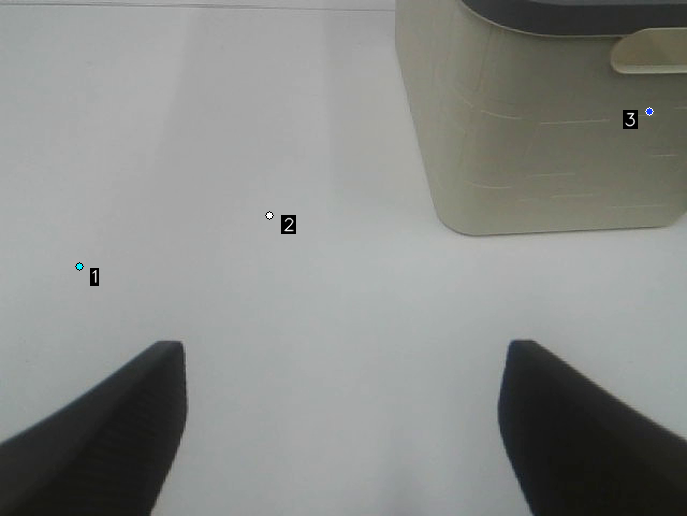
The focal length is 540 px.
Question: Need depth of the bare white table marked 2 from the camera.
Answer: Around 45 centimetres.

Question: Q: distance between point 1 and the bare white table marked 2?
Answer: Roughly 15 centimetres.

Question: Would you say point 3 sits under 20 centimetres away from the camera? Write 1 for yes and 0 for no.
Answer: 0

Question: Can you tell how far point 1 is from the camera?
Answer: Somewhere near 42 centimetres.

